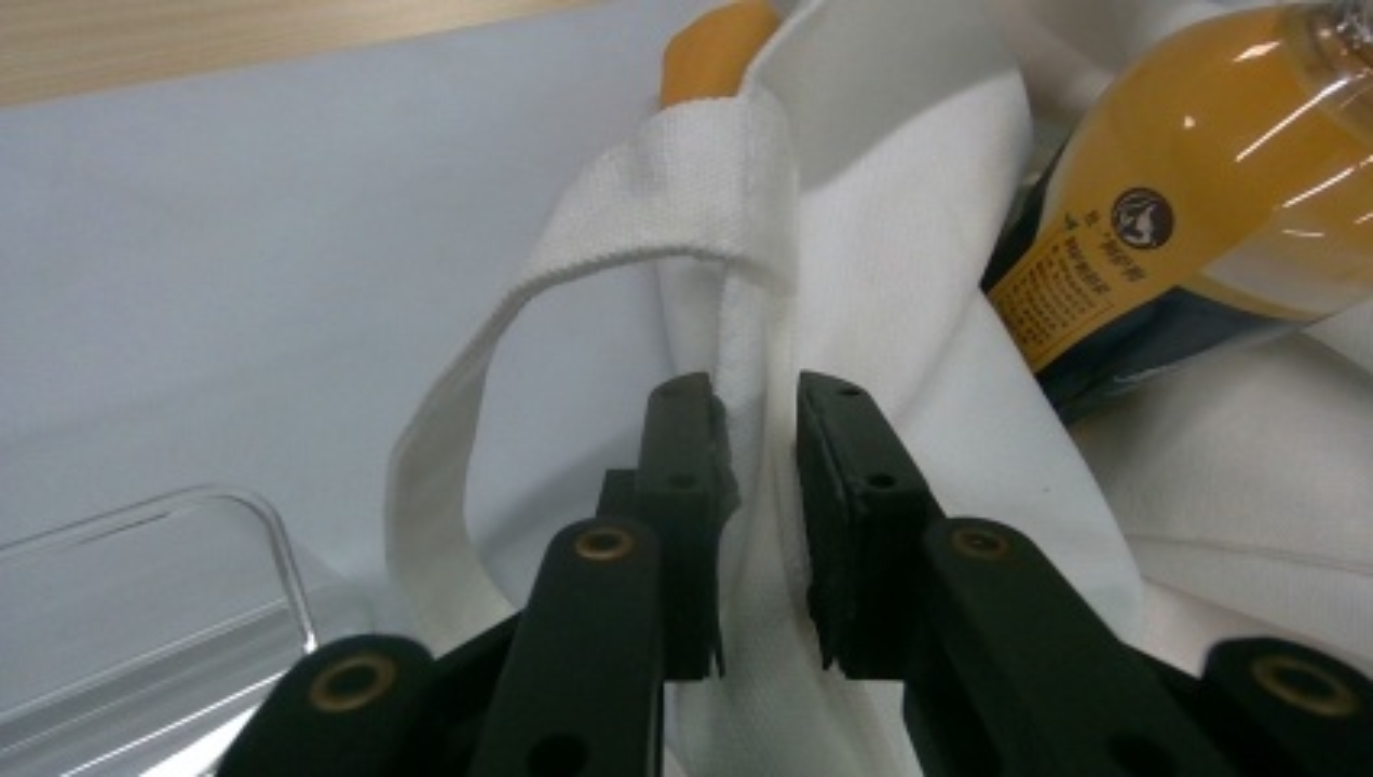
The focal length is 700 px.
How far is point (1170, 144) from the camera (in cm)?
11.7
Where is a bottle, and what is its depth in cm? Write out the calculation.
Location: (1183, 212)
Edge pixels: (1136, 59), (1244, 330)
Apparent span = √((1244 − 1136)² + (330 − 59)²) = 292 px
True span ≈ 5.3 cm
Depth = focal length × true span / apparent span = 700 × 5.3 / 292 = 12.7 cm
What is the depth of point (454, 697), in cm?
6.3
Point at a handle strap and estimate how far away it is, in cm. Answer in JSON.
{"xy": [649, 195], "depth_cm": 8.9}
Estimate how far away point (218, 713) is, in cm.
16.0
